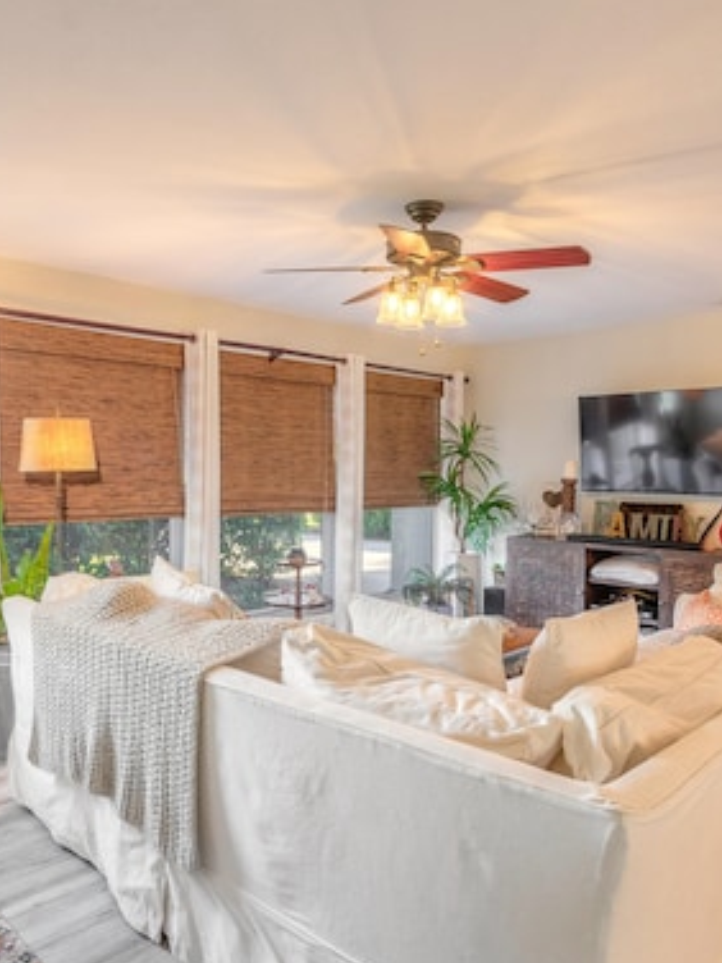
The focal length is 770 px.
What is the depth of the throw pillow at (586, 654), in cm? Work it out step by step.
Edge pixels: (519, 680), (638, 617)
Real size ≈ 31.9 cm
Size in pixels = √((638 − 519)² + (680 − 617)²) = 135 px
Depth = focal length × real size / size in pixels = 770 × 31.9 / 135 = 181.9 cm
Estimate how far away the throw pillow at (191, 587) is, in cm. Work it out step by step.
Edge pixels: (150, 569), (243, 618)
Real size ≈ 35.2 cm
Size in pixels = √((243 − 150)² + (618 − 569)²) = 105 px
Depth = focal length × real size / size in pixels = 770 × 35.2 / 105 = 258.1 cm
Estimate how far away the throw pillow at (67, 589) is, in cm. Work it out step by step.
Edge pixels: (41, 596), (101, 579)
Real size ≈ 22.9 cm
Size in pixels = √((101 − 41)² + (596 − 579)²) = 62 px
Depth = focal length × real size / size in pixels = 770 × 22.9 / 62 = 284.4 cm
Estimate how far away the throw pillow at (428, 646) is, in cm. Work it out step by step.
Edge pixels: (347, 605), (503, 657)
Real size ≈ 41.2 cm
Size in pixels = √((503 − 347)² + (657 − 605)²) = 164 px
Depth = focal length × real size / size in pixels = 770 × 41.2 / 164 = 193.4 cm
